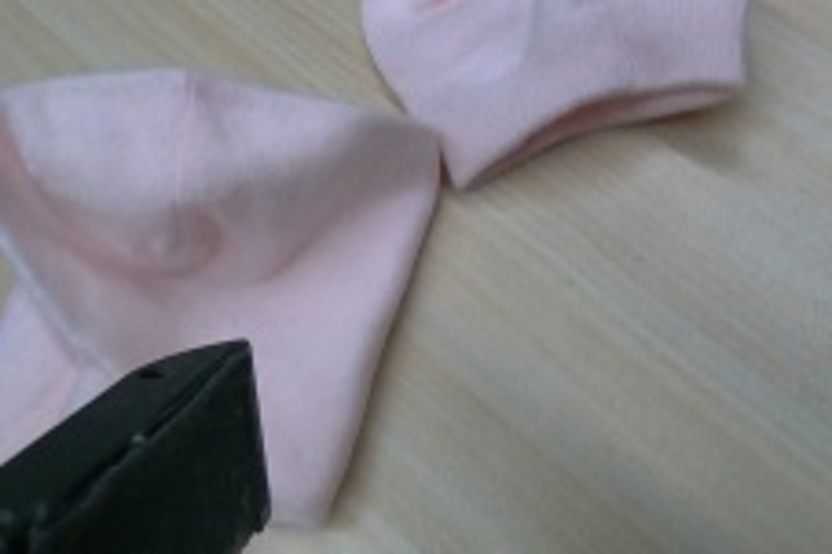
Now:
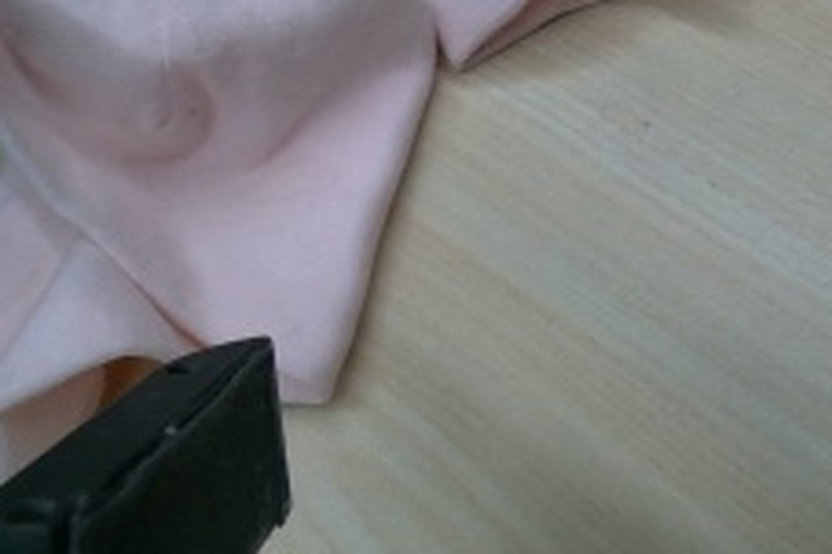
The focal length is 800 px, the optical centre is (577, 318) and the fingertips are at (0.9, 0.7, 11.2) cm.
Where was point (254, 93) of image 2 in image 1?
[263, 225]
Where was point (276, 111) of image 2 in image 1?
[284, 239]
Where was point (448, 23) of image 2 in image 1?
[454, 150]
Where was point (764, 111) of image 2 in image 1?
[755, 255]
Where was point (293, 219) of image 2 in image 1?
[296, 340]
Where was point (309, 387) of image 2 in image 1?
[305, 512]
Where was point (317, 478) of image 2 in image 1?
out of view
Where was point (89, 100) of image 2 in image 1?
[105, 229]
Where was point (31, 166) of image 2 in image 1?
[48, 298]
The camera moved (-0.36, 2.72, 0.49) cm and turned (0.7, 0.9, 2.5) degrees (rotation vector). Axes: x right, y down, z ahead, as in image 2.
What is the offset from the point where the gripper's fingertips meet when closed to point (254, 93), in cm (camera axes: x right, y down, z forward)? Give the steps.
In image 1: (263, 225)
Lens distortion: small
With the camera's turn undone = (263, 225) rotated by (-0.7, -0.9, -2.5) degrees = (245, 248)
Parallax in y = 248 - 93 = 155 px
Pixels from centre = 248 - 318 = -70 px
Depth = (focal length * move down - pixels from centre * move ahead) / parallax = (800 * 2.72 - (-70) * 0.49) / 155 = (2176 - (-34.3)) / 155 = 2210.3 / 155 = 14.3 cm
Right of the camera = (x - centre x) * depth / focal length = (254 - 577) * 14.3 / 800 = -5.8 cm
Down from the camera = (y - centre y) * depth / focal length = (93 - 318) * 14.3 / 800 = -4.0 cm
From the fingertips = (right, down, depth) - fingertips = (-5.8, -4.0, 14.3) - (0.9, 0.7, 11.2) = (-6.7, -4.7, 3.1) cm
Between the fingers? no
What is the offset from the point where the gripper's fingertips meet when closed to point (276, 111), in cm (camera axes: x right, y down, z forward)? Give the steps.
In image 1: (284, 239)
Lens distortion: small
With the camera's turn undone = (284, 239) rotated by (-0.7, -0.9, -2.5) degrees = (267, 262)
Parallax in y = 262 - 111 = 151 px
Pixels from centre = 262 - 318 = -56 px
Depth = (focal length * move down - pixels from centre * move ahead) / parallax = (800 * 2.72 - (-56) * 0.49) / 151 = (2176 - (-27.44)) / 151 = 2203.44 / 151 = 14.6 cm
Right of the camera = (x - centre x) * depth / focal length = (276 - 577) * 14.6 / 800 = -5.5 cm
Down from the camera = (y - centre y) * depth / focal length = (111 - 318) * 14.6 / 800 = -3.8 cm
From the fingertips = (right, down, depth) - fingertips = (-5.5, -3.8, 14.6) - (0.9, 0.7, 11.2) = (-6.4, -4.5, 3.4) cm
Between the fingers? no
